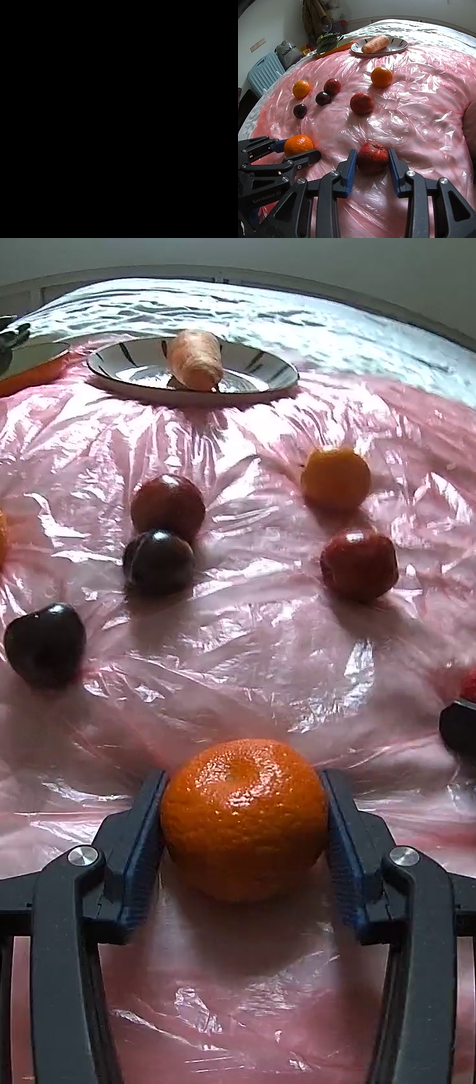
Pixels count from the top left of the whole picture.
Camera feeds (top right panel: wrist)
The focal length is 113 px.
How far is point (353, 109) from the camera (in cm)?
15.7
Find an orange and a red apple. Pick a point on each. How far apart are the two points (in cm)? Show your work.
Orange: at (298, 144), depth ~ 11.9 cm
Red apple: at (372, 159), depth ~ 10.0 cm
Gap in the image plane ~ 9.4 cm
Depth gap = 11.9 - 10.0 = 1.9 cm
Total distance = sqrt(gap in the image plane**2 + depth gap**2) = sqrt(9.4**2 + 1.9**2) = 9.6 cm
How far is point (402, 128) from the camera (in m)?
0.13
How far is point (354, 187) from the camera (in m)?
0.10
